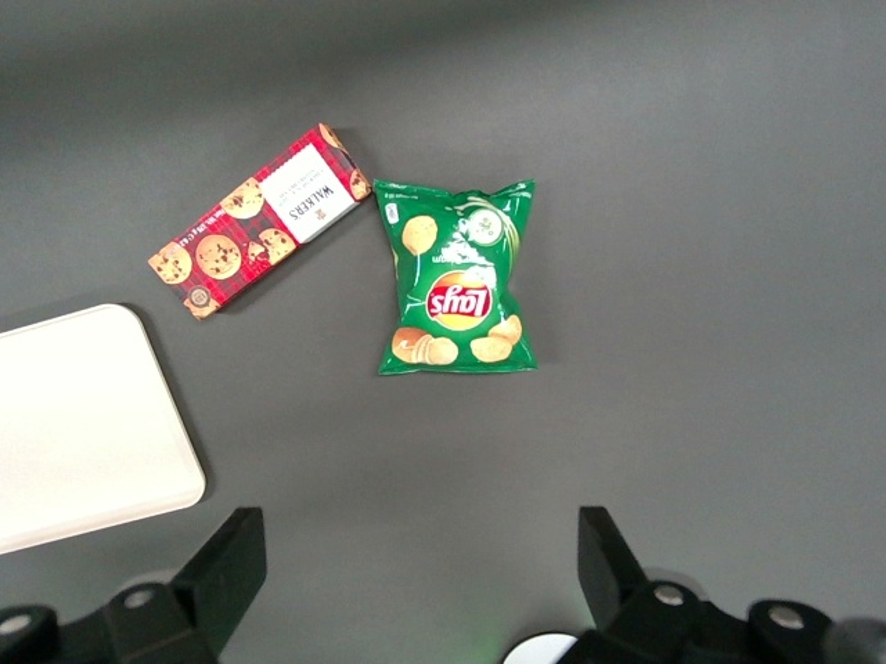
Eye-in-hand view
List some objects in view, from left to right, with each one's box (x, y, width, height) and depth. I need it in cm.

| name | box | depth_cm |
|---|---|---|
| red cookie box | [148, 123, 223, 197] | 50.1 |
| green chip bag | [375, 181, 162, 194] | 50.6 |

